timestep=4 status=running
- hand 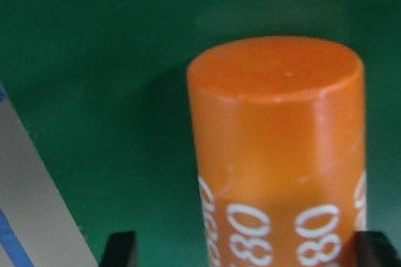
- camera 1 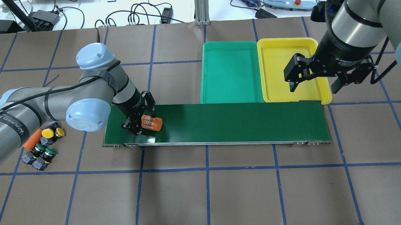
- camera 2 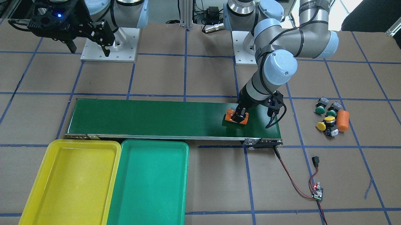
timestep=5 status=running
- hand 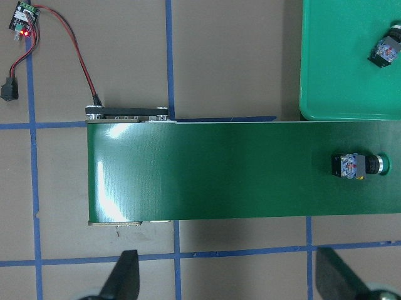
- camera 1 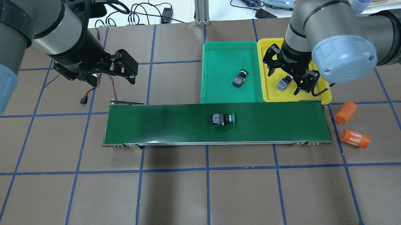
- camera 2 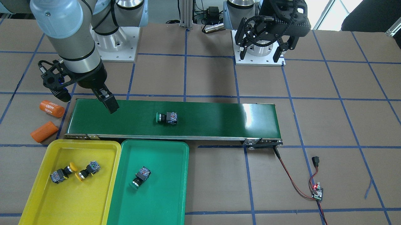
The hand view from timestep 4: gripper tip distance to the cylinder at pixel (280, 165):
4.4cm
